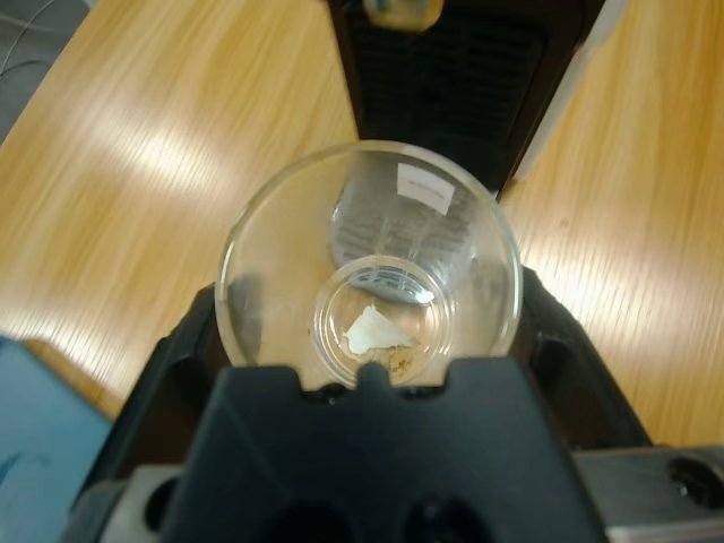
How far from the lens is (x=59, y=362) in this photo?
22.2 centimetres

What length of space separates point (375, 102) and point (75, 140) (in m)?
0.266

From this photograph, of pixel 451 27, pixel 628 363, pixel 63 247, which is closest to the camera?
pixel 451 27

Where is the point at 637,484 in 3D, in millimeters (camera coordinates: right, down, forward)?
(37, 26, 45)

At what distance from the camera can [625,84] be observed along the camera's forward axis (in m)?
0.216

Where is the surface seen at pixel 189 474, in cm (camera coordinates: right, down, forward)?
(-2.4, 2.4, 4.5)

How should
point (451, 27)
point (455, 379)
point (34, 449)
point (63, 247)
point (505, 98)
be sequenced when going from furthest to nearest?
point (63, 247) > point (34, 449) > point (505, 98) > point (451, 27) > point (455, 379)

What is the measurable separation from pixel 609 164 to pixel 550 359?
0.602 feet

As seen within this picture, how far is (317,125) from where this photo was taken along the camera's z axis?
23.9cm

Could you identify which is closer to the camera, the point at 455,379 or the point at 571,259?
the point at 455,379

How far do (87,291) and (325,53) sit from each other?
243 mm

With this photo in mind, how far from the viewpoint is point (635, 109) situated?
0.694 ft

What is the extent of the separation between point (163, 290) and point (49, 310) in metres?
0.089

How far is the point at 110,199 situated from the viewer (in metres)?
0.247

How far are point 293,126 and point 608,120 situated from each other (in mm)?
209

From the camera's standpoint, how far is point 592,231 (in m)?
0.198

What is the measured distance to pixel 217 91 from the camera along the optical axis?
257mm

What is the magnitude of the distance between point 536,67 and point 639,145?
0.476 feet

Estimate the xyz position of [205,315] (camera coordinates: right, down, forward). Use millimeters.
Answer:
(-47, 6, 96)

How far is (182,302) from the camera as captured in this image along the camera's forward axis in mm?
221

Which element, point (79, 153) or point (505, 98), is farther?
point (79, 153)

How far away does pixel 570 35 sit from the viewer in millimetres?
100

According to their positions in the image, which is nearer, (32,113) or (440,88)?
(440,88)
